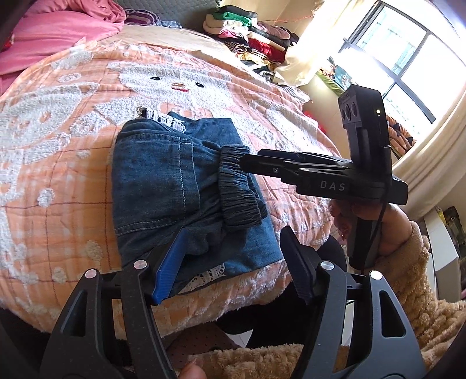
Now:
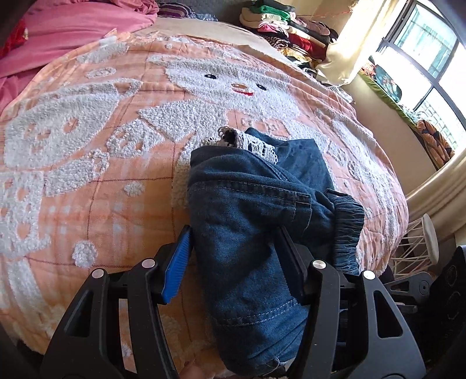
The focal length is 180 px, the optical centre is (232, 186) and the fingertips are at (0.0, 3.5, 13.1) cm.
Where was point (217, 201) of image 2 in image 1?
[126, 147]
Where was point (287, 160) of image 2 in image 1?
[198, 132]
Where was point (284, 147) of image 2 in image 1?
[195, 122]
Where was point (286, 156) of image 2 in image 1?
[197, 129]
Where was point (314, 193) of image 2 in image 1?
[200, 142]
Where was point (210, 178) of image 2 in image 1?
[124, 135]
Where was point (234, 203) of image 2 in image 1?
[135, 146]
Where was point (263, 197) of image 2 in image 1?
[155, 140]
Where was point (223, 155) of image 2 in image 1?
[134, 123]
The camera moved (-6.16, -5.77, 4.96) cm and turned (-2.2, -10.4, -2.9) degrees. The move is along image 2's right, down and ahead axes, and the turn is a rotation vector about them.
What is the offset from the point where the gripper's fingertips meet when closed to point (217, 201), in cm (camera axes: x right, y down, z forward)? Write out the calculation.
Same point in image 1: (126, 147)
Lens distortion: too large to triangulate
Depth ≈ 11.6 cm
Right of the camera = (x − centre x) × depth / focal length = (217 − 232) × 11.6 / 180 = -1.0 cm
Down from the camera = (y − centre y) × depth / focal length = (201 − 186) × 11.6 / 180 = 1.0 cm
From the fingertips = (right, down, depth) − fingertips = (-1.0, 1.0, 11.6) − (0.0, 3.5, 13.1) = (-1.0, -2.5, -1.5) cm
Between the fingers? no
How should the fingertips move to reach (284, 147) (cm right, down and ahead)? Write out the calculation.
Same point in image 1: (195, 122)
Lens distortion: too large to triangulate
Depth ≈ 19.2 cm
Right of the camera ≈ 5.9 cm
Down from the camera ≈ -4.3 cm
From the fingertips = (right, down, depth) − fingertips = (5.9, -4.3, 19.2) − (0.0, 3.5, 13.1) = (5.9, -7.8, 6.1) cm
Between the fingers? no
